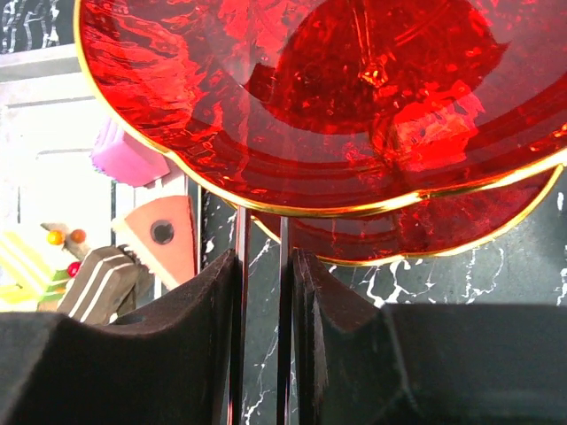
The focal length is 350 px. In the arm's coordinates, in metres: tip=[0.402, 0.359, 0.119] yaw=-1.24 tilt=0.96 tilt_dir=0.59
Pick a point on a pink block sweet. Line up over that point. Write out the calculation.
Pink block sweet: at (119, 155)
Spot straight below the gripper: (315, 244)
Error right in the picture ≈ -0.123 m
Error up in the picture ≈ 0.059 m
Picture right, in the arm's axes = (cos(yaw), sin(yaw)) = (cos(-1.24), sin(-1.24)) = (0.325, -0.946)
Picture up, in the arm's axes = (-sin(yaw), cos(yaw)) = (0.946, 0.325)
Move = error right * picture right + error up * picture up = -0.123 * (0.325, -0.946) + 0.059 * (0.946, 0.325) = (0.016, 0.136) m
New position = tip + move = (0.402, 0.359) + (0.016, 0.136) = (0.418, 0.495) m
Length of the move = sqrt(0.016^2 + 0.136^2) = 0.137 m
Lined up already (within 0.02 m)? 0.137 >= 0.02, so no
